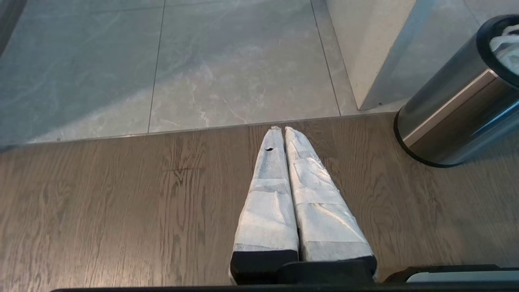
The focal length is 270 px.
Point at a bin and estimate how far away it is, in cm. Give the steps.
Pixel: (458, 118)
Edges: (444, 65), (510, 129)
Apparent span = √((510 − 444)² + (129 − 65)²) = 92 px
Physical span ≈ 19.7 cm
Distance from the camera = focal length × physical span ÷ apparent span = 270 × 19.7 ÷ 92 = 57.8 cm
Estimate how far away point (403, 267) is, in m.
0.636
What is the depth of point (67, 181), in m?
0.761
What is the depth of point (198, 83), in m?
0.904
